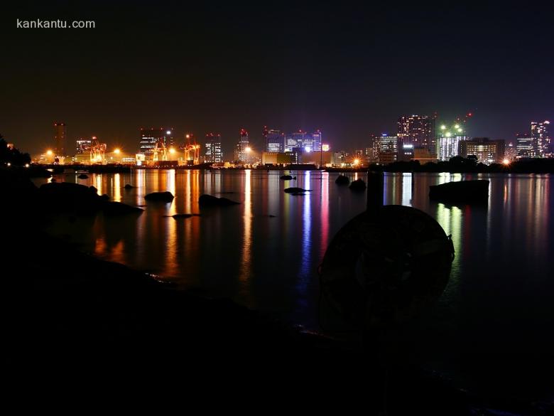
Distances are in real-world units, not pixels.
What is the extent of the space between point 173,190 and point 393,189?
1059 inches

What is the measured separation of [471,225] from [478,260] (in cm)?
916

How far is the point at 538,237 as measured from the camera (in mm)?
19641

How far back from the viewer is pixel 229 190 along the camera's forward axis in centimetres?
5100

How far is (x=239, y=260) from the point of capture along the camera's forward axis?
46.2 feet

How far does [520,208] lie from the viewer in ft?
105

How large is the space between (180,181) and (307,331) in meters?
67.2

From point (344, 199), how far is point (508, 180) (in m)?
49.3

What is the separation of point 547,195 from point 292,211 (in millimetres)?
29905

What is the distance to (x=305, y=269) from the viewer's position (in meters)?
12.9

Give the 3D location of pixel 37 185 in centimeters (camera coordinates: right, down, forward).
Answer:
(-2982, -284, 5528)

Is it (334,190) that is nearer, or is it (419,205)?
(419,205)

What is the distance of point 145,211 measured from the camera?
27.2m

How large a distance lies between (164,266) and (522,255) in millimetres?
12161

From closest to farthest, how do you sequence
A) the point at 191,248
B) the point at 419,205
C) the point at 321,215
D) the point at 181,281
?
the point at 181,281, the point at 191,248, the point at 321,215, the point at 419,205

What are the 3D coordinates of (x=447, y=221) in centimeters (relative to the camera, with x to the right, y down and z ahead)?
(925, 73, 2400)

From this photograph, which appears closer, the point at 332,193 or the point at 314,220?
the point at 314,220

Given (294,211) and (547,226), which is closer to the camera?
(547,226)

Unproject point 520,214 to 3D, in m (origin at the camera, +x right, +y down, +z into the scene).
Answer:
(15.39, 0.40, 27.95)

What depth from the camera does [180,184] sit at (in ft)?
205

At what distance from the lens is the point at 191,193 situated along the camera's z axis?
44.2 meters

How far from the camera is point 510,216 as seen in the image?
87.8 feet

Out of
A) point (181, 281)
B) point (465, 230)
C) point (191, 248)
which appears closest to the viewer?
point (181, 281)
